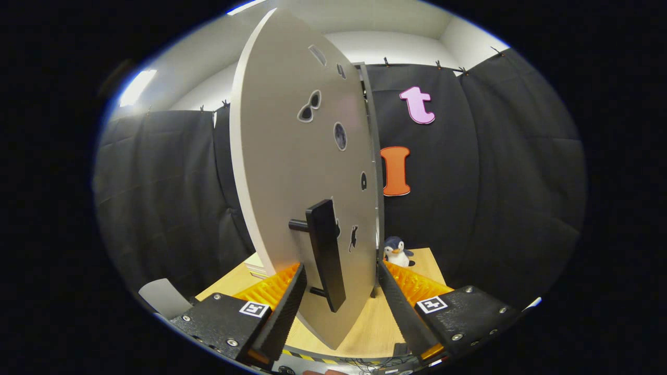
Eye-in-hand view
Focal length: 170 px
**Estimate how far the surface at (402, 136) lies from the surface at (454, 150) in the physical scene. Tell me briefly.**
Close to 30.9 centimetres.

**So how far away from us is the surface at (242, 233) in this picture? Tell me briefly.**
109.0 centimetres.

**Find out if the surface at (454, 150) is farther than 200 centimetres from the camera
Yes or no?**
no

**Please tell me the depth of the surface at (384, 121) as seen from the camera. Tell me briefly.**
79.3 centimetres, roughly.

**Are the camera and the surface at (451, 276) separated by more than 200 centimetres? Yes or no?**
no

